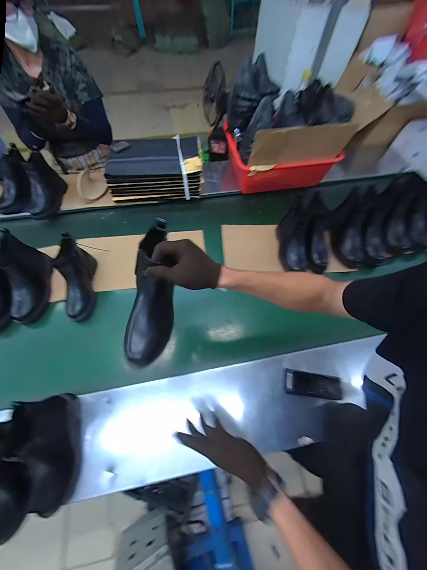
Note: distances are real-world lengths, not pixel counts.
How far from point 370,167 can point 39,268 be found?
164.4 centimetres

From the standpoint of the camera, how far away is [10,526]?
0.441 metres

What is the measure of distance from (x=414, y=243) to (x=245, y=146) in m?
0.753

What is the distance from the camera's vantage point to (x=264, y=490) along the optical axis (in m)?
0.336

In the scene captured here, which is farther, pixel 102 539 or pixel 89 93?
pixel 102 539

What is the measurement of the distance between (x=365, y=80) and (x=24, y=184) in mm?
1743

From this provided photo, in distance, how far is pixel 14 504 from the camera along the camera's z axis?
1.409ft

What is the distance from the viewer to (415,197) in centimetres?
72.3

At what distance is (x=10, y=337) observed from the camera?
0.668 metres

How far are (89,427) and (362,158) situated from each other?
5.291 ft

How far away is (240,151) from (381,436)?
34.37 inches

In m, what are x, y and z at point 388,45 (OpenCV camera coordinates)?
(0.854, -1.173, 0.992)

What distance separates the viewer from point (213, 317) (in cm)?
71.4

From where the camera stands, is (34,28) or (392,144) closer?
(34,28)

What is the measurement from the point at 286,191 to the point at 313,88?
34.0 cm

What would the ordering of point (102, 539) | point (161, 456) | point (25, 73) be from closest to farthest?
point (161, 456) → point (25, 73) → point (102, 539)

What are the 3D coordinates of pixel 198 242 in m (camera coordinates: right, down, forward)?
(-0.061, -0.179, 0.850)

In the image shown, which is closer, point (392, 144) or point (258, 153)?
point (258, 153)

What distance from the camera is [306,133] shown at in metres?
0.678

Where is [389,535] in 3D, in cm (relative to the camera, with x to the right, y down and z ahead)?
(17.4, 24.7, 20.1)

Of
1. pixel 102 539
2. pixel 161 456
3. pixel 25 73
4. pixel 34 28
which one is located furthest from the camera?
pixel 102 539

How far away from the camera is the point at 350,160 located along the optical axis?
1.036m

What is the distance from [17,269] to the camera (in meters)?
0.636
